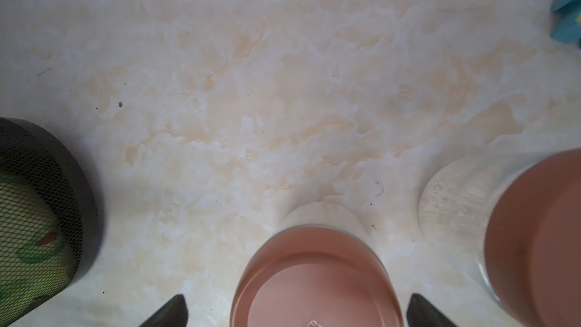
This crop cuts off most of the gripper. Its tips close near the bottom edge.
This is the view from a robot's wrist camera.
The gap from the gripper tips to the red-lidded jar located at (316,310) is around 0.3 inches.
